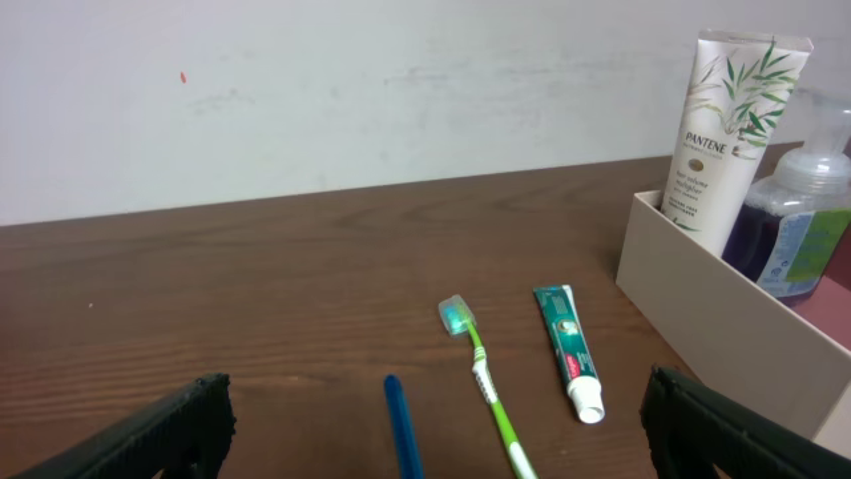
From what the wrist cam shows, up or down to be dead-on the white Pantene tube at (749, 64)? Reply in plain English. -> Up.
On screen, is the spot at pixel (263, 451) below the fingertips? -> Yes.
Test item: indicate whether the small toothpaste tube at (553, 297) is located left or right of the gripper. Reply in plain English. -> Confirmed: right.
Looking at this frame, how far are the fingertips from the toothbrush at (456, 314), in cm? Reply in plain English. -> 27.0 cm from the fingertips.
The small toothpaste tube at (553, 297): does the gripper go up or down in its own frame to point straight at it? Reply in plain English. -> Shift down.
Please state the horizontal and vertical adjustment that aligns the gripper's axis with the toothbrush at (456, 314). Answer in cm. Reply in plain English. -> Move the gripper 2.3 cm right and 14.3 cm down.
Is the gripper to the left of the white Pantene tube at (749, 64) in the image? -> Yes.
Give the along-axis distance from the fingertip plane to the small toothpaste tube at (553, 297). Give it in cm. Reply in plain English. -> Looks like 23.8 cm.
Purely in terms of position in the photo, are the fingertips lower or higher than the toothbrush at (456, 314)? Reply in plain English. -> The fingertips are lower in the photo.
